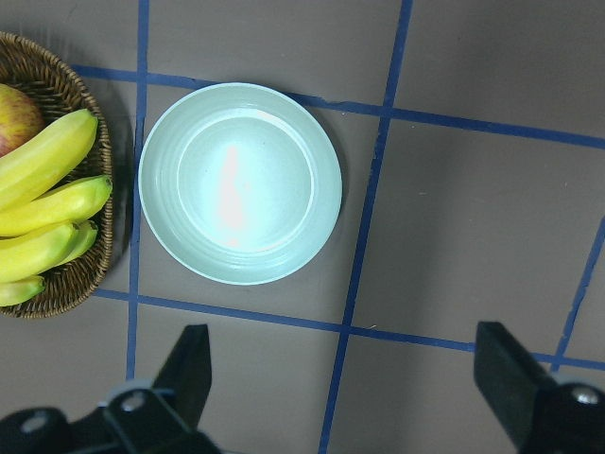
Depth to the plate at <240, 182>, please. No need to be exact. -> 44cm.
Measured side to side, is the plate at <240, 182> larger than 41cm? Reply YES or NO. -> NO.
